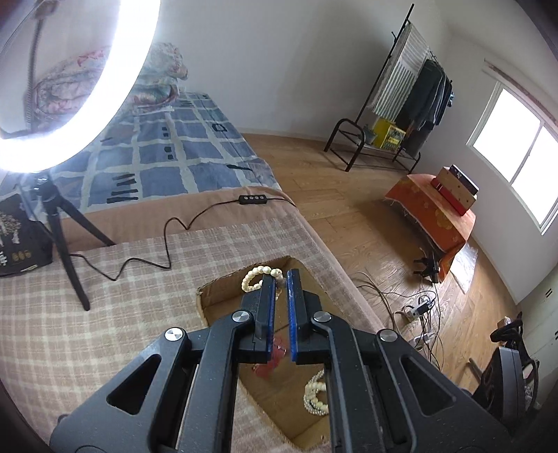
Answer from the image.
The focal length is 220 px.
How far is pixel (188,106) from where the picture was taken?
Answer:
0.918 m
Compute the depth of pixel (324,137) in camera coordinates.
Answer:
2.068 m
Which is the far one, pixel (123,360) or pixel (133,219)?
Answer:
Pixel (133,219)
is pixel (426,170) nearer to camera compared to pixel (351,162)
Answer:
No
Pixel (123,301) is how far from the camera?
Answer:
0.246 m
